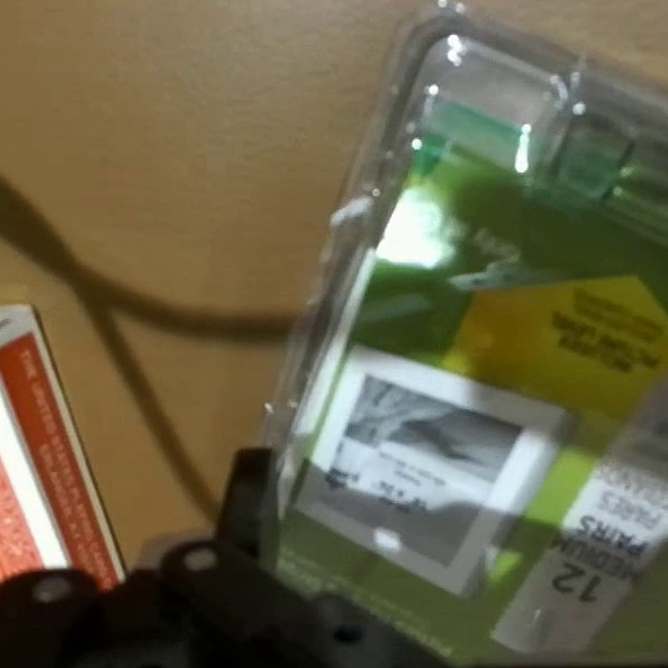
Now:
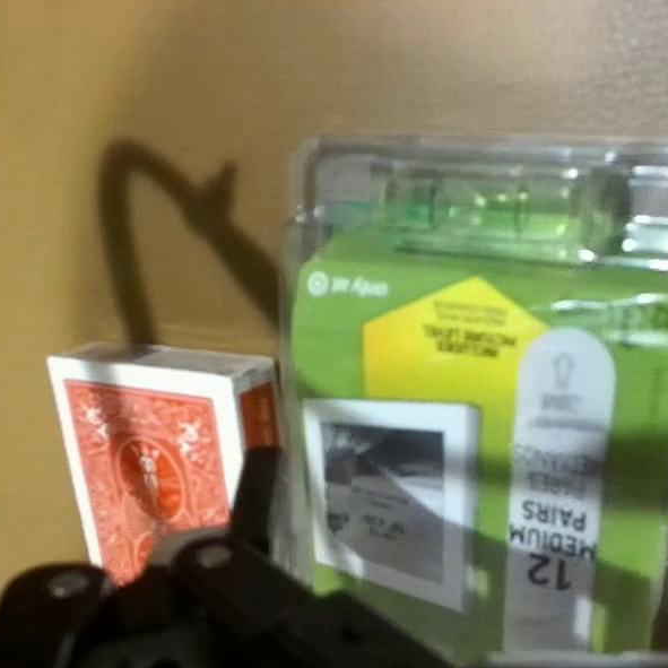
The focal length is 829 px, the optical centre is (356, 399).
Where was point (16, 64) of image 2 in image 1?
out of view
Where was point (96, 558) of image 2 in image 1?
out of view
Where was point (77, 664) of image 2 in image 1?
on the gripper
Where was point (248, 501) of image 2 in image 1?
on the gripper
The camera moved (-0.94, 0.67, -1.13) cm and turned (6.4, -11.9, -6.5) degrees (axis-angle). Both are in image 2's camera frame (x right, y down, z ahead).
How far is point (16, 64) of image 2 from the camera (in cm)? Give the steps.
In image 1: out of view, so can't triangulate
Depth by eye ~ 24.6 cm
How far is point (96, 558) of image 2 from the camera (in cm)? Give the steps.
In image 1: out of view, so can't triangulate
Depth by eye ~ 24.3 cm
